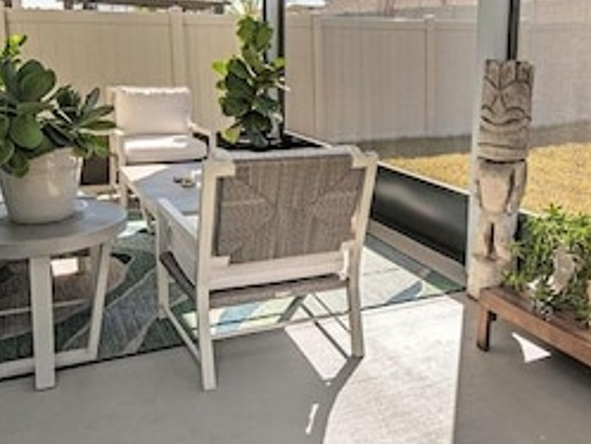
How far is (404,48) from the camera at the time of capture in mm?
4858

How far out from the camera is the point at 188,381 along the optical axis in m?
2.94

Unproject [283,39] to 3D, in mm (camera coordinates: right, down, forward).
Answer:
(-92, -1877, 6789)

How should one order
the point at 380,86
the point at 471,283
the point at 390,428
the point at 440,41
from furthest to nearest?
the point at 380,86 > the point at 440,41 > the point at 471,283 > the point at 390,428

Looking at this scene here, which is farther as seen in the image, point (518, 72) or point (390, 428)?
point (518, 72)

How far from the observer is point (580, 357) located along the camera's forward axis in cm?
249

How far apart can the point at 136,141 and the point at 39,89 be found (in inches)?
128

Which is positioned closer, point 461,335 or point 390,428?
point 390,428

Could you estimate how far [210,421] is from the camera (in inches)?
103

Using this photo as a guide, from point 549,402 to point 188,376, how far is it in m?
1.47

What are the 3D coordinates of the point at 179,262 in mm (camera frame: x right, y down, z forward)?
(-493, 165, 3156)

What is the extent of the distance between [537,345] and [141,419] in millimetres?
1741

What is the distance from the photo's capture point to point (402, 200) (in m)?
4.89

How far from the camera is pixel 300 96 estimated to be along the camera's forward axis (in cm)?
659

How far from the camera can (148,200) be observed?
3.95 m

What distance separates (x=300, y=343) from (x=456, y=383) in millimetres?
794

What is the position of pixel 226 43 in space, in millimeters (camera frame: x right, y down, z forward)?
(-698, -1921, 7218)

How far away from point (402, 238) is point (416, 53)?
1350 millimetres

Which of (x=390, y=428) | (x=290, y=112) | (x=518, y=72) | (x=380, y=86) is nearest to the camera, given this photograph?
(x=390, y=428)

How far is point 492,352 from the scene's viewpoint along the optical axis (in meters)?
3.04

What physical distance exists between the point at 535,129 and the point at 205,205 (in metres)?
2.02

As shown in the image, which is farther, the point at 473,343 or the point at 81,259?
the point at 81,259

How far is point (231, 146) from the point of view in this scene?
16.1 ft
